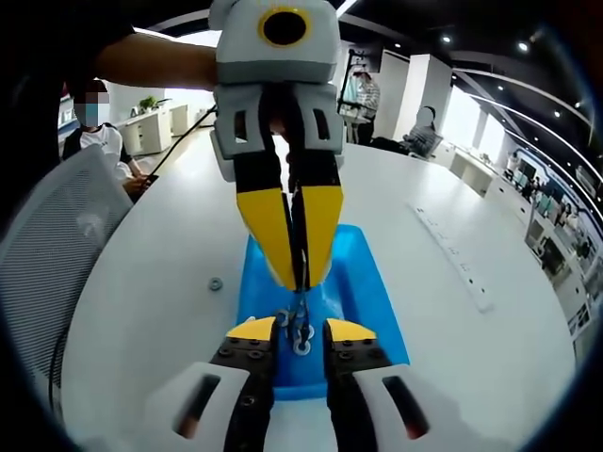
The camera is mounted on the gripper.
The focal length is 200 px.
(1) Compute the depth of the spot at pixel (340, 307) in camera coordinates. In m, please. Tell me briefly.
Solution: The spot at pixel (340, 307) has a depth from the camera of 0.196 metres.
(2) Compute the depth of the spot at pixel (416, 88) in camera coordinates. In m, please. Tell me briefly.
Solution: The spot at pixel (416, 88) has a depth from the camera of 2.765 metres.
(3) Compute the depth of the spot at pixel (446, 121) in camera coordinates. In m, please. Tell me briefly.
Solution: The spot at pixel (446, 121) has a depth from the camera of 3.041 metres.
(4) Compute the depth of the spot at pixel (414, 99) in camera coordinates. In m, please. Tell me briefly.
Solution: The spot at pixel (414, 99) has a depth from the camera of 2.930 metres.
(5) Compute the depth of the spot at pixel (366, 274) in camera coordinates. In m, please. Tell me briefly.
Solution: The spot at pixel (366, 274) has a depth from the camera of 0.190 metres.
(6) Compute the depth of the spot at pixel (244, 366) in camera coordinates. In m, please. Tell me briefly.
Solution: The spot at pixel (244, 366) has a depth from the camera of 0.062 metres.
